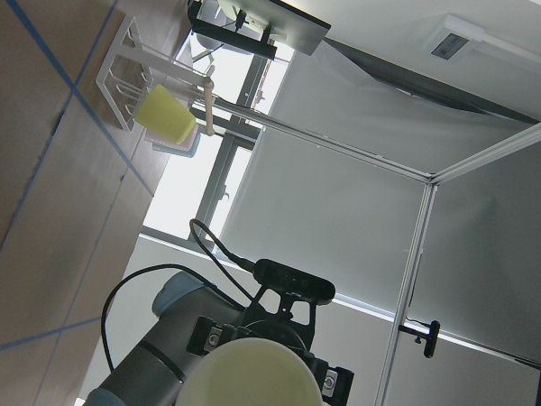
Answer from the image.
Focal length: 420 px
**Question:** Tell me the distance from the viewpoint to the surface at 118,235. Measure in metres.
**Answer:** Roughly 1.133 metres.

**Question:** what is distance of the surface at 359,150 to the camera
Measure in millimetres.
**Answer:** The camera is 1507 millimetres from the surface at 359,150.

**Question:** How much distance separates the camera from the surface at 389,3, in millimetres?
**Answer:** Around 2531 millimetres.

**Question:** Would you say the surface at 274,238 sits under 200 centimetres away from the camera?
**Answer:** No

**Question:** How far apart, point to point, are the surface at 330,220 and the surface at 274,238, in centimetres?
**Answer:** I'd say 39.2 centimetres.

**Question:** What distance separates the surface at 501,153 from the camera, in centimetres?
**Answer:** The depth is 114.3 centimetres.

